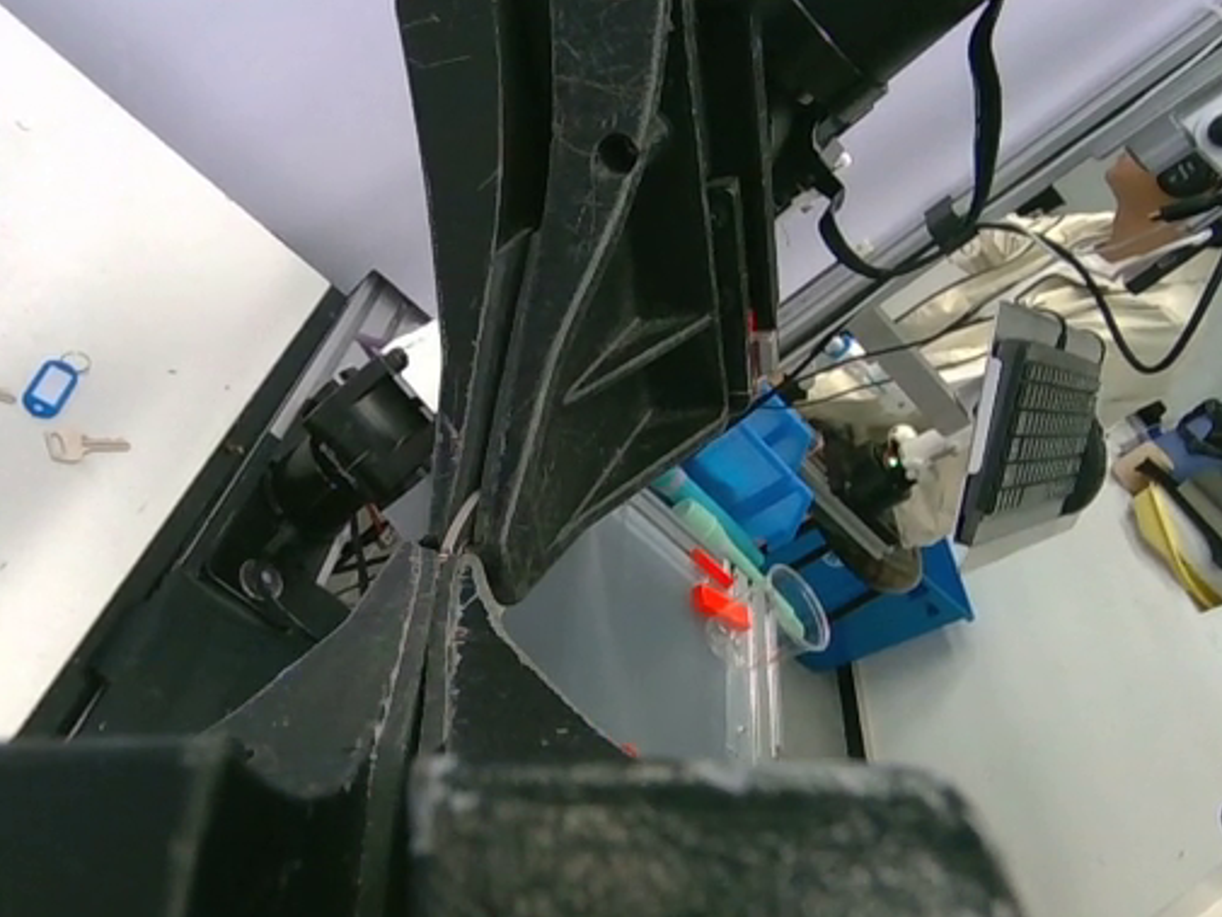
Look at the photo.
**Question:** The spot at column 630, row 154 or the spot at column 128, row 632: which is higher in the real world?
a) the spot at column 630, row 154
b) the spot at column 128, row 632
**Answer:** a

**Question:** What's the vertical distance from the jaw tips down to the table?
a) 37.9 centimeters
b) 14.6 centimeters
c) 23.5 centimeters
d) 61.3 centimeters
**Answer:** a

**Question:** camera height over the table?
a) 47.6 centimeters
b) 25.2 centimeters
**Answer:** a

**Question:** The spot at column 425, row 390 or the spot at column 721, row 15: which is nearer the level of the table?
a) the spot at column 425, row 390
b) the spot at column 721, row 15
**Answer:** a

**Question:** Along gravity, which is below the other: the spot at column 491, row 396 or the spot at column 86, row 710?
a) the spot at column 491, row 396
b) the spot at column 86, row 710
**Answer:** b

